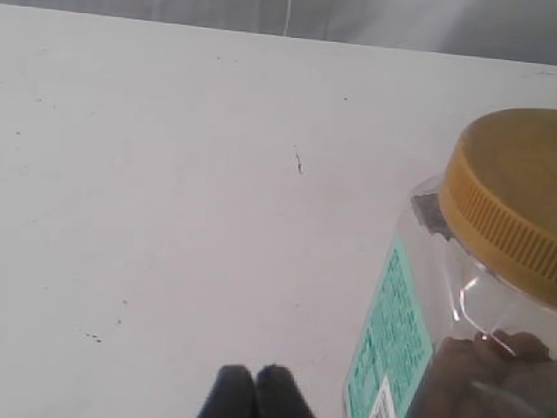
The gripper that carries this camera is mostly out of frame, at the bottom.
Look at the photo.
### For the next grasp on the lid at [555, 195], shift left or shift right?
right

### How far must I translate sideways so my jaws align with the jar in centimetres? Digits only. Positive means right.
+7.3

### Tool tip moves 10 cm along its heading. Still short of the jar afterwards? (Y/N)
N.

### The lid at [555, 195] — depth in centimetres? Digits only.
18.2

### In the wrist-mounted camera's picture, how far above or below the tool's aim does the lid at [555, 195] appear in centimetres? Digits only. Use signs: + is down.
-2.0

